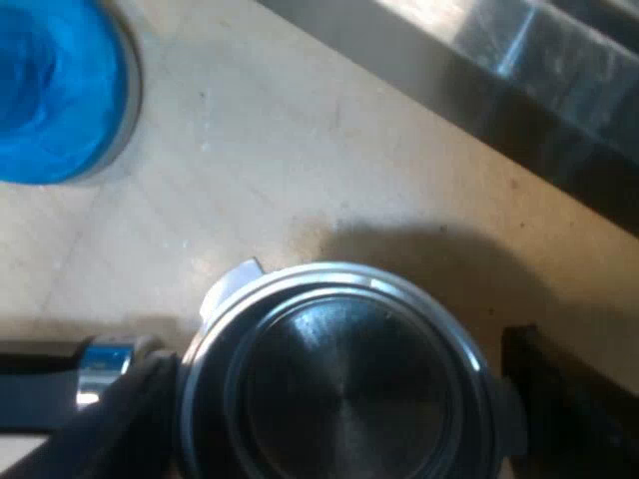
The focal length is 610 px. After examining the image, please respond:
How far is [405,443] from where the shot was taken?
0.389ft

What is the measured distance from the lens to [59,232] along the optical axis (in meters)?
0.160

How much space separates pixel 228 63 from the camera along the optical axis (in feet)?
0.480

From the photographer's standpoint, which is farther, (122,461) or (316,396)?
(316,396)

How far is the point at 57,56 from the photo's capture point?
13.4cm

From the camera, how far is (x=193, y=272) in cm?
15.3

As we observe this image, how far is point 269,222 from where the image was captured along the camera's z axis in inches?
5.83

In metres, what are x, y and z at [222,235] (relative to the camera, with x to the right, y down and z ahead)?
(-0.026, -0.004, 0.151)

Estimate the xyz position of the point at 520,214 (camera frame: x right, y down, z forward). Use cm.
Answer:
(4.3, -0.8, 13.6)

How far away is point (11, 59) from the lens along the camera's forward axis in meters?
0.124

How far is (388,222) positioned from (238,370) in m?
0.050

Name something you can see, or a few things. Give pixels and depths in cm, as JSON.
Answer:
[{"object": "holder", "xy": [339, 379], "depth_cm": 11.9}]

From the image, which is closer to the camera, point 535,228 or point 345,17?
point 345,17

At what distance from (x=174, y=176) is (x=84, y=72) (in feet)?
0.100

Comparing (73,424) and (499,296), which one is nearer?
(73,424)

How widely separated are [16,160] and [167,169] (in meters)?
0.034

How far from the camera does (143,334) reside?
0.157 m
